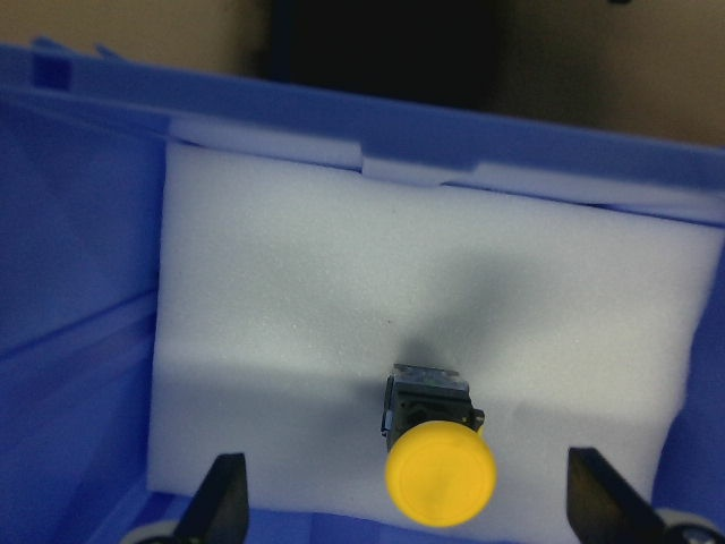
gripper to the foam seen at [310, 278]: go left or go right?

That's left.

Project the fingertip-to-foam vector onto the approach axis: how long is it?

Around 99mm to go.

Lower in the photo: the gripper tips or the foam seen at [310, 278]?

The gripper tips are lower in the photo.

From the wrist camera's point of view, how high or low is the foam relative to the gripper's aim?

Shift 47mm up to line up.

